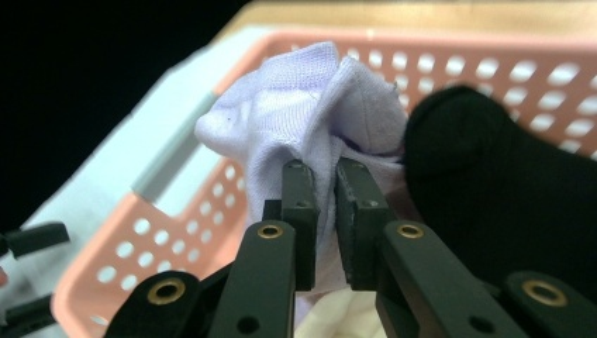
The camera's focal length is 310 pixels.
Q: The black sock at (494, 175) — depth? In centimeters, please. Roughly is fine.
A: Close to 17 cm.
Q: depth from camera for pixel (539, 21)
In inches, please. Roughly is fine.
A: It's roughly 11 in from the lens.
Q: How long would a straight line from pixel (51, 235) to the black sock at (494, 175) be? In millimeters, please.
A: Roughly 352 mm in a straight line.
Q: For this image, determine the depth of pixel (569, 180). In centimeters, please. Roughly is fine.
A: Pixel (569, 180) sits about 16 cm away.
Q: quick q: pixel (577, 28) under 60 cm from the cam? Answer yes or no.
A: Yes
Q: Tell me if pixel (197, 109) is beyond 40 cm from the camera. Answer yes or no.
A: No
